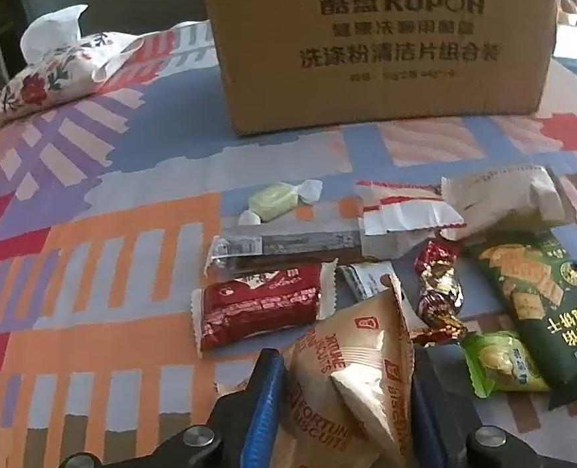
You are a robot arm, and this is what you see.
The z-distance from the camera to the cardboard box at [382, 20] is 8.7in.
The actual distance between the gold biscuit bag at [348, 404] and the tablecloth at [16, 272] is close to 9.3in.
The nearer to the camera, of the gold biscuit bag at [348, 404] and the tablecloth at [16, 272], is the gold biscuit bag.
